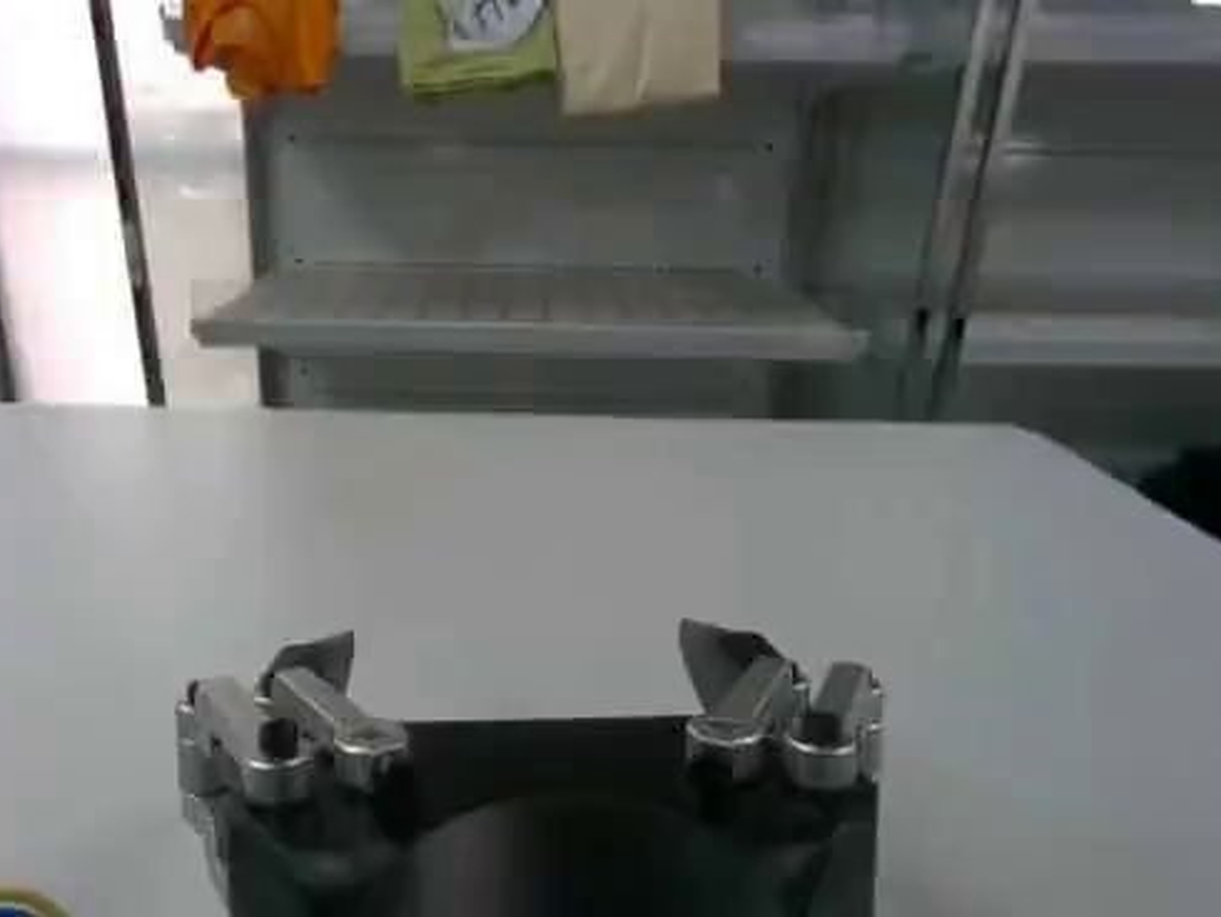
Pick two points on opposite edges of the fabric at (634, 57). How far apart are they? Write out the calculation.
Real size ≈ 18.7 cm
Opposite edges: (561, 57), (721, 57)
Size in the image = 721 − 561 = 160 px
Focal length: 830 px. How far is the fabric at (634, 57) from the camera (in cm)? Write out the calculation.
Distance = focal length × real size ÷ size in the image = 830 × 18.7 ÷ 160 = 97.0 cm
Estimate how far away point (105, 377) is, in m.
1.792
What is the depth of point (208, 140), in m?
1.415
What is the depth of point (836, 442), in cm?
55.1
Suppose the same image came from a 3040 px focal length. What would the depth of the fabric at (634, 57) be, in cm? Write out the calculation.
Distance = focal length × real size ÷ size in the image = 3040 × 18.7 ÷ 160 = 355.3 cm
